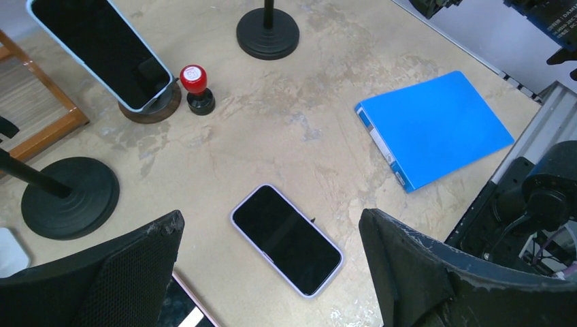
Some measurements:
Depth estimate for the purple-cased phone at 286,240, please.
383 millimetres
From the camera's point of view, which is nearer: the spot at 261,221 or the spot at 431,40?
the spot at 261,221
Give the depth of the spot at 477,166 relative to the camera.
461 millimetres
